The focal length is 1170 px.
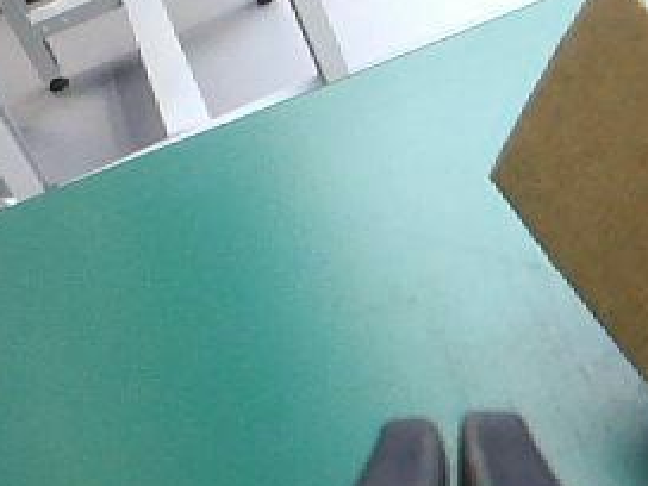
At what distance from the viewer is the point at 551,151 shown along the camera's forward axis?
0.385 meters

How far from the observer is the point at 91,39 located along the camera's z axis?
2714 mm

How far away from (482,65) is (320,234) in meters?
0.163

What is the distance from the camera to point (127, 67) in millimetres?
2541

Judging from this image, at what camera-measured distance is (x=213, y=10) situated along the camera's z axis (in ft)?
8.664

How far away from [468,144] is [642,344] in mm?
271

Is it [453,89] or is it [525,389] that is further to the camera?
[453,89]

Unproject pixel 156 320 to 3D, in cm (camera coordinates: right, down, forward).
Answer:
(-8.1, 3.7, 58.5)

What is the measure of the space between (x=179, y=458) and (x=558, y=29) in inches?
13.77

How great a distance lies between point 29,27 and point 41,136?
0.301 metres

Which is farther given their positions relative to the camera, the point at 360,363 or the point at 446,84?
the point at 446,84

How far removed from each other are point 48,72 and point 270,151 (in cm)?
201.6

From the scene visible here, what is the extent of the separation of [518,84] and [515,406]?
0.250 meters

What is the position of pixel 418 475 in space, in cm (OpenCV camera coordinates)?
(0.8, 2.0, 10.2)

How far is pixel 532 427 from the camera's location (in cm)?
45.1

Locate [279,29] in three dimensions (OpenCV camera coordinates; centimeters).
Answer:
(-9.1, -44.6, 245.7)

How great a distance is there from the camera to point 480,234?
0.557m

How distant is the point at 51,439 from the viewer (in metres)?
0.538

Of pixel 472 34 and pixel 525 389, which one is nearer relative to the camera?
pixel 525 389

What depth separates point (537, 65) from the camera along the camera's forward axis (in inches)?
26.23

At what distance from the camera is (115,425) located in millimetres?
533
